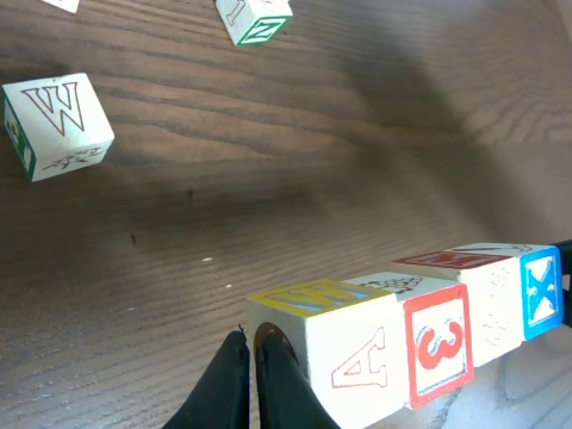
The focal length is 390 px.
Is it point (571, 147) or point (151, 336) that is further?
point (571, 147)

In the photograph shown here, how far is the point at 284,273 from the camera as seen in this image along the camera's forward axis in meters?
0.221

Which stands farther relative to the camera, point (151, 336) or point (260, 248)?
point (260, 248)

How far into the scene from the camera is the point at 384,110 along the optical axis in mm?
320

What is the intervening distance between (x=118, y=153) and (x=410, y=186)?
0.226 meters

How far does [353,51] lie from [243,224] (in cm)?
18.6

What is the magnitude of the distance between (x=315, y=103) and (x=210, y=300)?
0.512 feet

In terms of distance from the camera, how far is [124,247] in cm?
17.0

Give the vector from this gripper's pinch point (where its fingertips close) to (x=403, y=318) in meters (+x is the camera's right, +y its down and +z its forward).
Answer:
(0.037, -0.009, 0.001)

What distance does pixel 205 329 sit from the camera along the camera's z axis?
0.185 metres

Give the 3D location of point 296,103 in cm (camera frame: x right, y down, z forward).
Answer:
(0.6, -7.4, 26.0)

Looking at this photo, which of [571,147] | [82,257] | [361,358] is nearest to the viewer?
[361,358]

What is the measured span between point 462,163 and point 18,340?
0.370 meters

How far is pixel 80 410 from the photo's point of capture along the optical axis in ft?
0.478

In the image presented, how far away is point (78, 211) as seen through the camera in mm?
162

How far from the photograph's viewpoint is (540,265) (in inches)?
5.57

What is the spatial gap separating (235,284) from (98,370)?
2.96 inches

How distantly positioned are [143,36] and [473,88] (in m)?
0.363

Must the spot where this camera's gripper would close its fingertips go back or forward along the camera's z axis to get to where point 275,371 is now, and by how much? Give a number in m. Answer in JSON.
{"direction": "back", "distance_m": 0.023}

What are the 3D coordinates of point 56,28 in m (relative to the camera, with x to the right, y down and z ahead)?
(-0.108, -0.088, 0.174)

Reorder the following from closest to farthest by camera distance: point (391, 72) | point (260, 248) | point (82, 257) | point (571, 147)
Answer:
point (82, 257) → point (260, 248) → point (391, 72) → point (571, 147)

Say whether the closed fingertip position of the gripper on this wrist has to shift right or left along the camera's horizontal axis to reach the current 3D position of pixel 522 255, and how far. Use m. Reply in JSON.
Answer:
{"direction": "right", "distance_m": 0.088}

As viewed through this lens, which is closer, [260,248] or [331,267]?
[260,248]

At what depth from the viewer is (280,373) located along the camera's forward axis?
0.232ft

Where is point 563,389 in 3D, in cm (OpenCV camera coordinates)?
(26.6, 16.9, 39.2)

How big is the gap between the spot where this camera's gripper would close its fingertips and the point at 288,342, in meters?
0.015

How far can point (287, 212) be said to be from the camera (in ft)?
0.767
